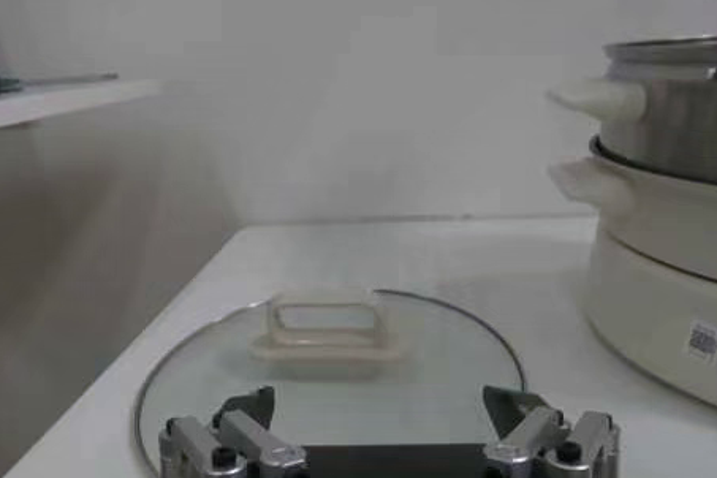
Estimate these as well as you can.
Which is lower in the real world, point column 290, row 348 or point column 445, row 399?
point column 445, row 399
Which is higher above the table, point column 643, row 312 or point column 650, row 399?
point column 643, row 312
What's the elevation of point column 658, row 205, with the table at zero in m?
0.128
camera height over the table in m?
0.234
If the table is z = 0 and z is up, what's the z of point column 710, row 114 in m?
0.185
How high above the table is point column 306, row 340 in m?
0.035
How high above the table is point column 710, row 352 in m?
0.048
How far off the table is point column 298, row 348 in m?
0.030
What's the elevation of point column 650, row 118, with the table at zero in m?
0.179
